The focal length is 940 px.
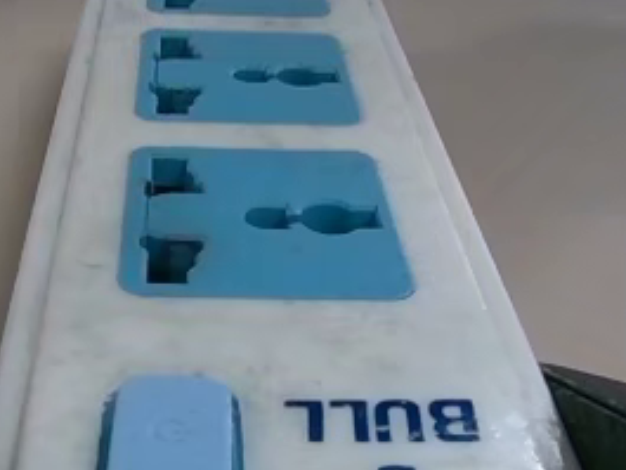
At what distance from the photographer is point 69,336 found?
0.09 meters

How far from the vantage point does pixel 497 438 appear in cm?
8.7

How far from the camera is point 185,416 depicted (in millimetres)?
80

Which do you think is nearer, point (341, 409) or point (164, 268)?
point (341, 409)

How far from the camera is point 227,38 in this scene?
16.0 centimetres

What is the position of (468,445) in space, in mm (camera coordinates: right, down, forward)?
(14, 19, 86)

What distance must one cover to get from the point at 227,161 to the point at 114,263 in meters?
0.03

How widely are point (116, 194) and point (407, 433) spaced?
0.05 meters

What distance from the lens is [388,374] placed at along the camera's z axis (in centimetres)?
9.3

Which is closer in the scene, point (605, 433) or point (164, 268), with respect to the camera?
point (605, 433)

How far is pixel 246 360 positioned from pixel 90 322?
0.02 m

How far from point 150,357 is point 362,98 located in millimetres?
69

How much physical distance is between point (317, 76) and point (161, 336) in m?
0.07

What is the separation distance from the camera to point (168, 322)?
9.6cm

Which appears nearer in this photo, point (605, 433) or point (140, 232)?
point (605, 433)

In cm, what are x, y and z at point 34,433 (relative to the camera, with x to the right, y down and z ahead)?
(-2.5, 1.8, 8.0)

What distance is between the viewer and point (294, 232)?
11.4 cm

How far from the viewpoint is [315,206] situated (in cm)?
12.0

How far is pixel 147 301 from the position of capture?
3.89 inches

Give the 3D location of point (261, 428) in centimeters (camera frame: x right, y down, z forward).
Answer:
(-0.5, 1.8, 8.5)

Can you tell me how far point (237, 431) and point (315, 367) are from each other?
0.01 metres
